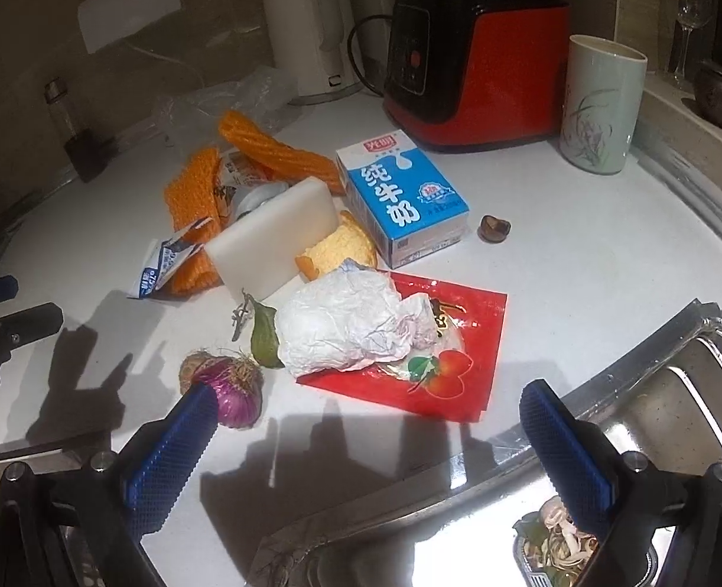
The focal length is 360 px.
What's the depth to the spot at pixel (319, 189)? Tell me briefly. It's about 26.1cm away.
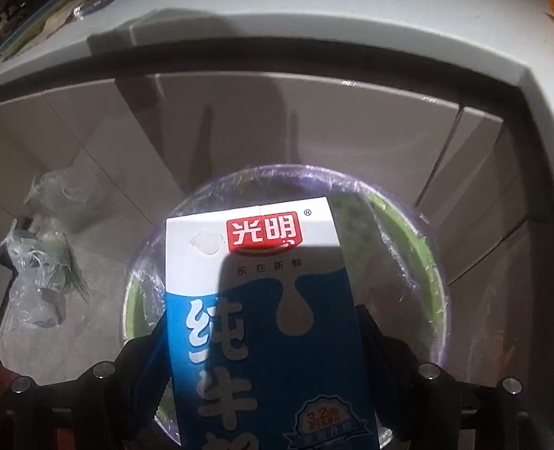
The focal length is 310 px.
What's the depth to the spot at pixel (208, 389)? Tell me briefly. It's about 8.3cm away.
